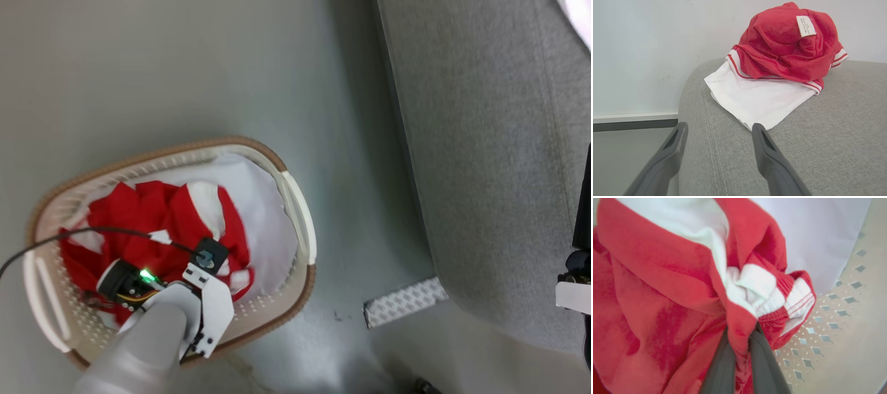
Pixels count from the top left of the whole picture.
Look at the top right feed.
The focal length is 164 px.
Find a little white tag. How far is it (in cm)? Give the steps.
Location: (806, 26)
Edge pixels: (803, 15), (808, 35)
Size in pixels = sqrt((808 - 803)**2 + (35 - 15)**2) = 21 px
Physical size ~ 2.6 cm
Depth = focal length * physical size / size in pixels = 164 * 2.6 / 21 = 20.3 cm
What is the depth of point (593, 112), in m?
0.523
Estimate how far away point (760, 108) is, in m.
0.203
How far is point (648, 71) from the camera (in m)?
0.474
